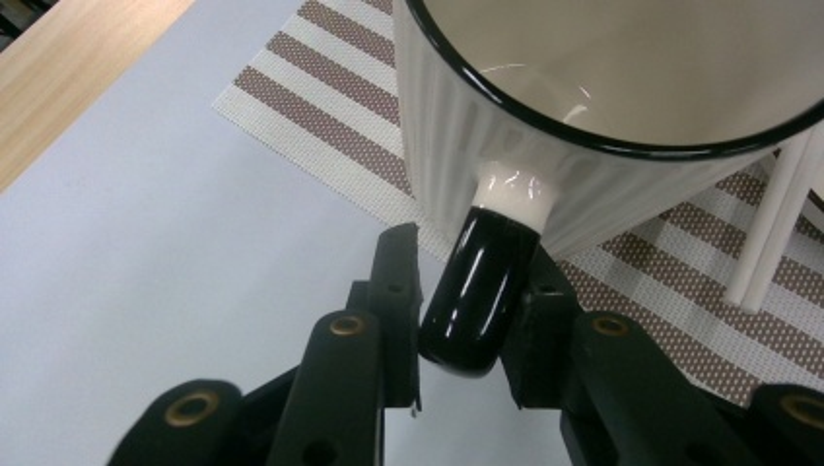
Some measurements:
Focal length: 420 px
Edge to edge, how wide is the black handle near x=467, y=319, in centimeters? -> roughly 1.2 centimeters
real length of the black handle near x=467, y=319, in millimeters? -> roughly 25 millimeters
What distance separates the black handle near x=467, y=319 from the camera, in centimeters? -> roughly 6.4 centimeters
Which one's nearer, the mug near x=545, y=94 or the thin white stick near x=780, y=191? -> the thin white stick
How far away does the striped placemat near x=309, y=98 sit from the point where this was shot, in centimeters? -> roughly 18.5 centimeters
